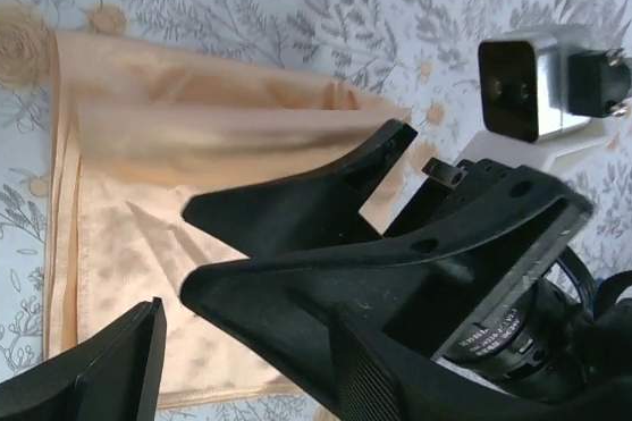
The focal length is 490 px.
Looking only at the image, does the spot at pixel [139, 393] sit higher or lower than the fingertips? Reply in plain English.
In the image, the spot at pixel [139, 393] appears lower than the fingertips.
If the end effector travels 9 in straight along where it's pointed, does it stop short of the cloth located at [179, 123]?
Nope
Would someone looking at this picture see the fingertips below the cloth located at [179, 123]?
Yep.
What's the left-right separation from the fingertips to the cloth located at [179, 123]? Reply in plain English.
Looks like 1.6 in left.
